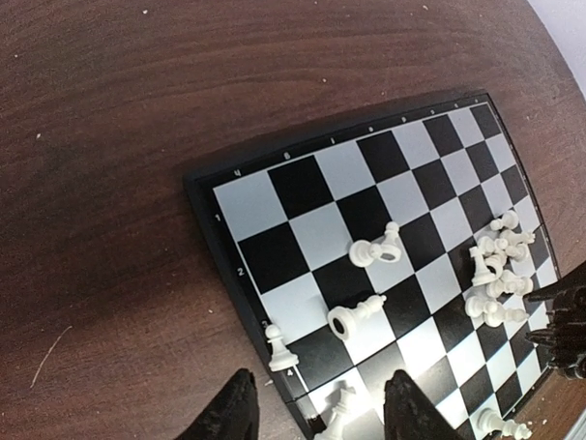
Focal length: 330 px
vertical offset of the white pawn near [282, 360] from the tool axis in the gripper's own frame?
Go 4.5 cm down.
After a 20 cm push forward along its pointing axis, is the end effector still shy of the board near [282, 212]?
no
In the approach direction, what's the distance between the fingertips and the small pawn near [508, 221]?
About 14.9 cm.
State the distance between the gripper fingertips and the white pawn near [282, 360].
Something like 6.9 cm.
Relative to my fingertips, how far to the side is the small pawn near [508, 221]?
About 15.0 cm right.
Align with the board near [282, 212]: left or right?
Left!
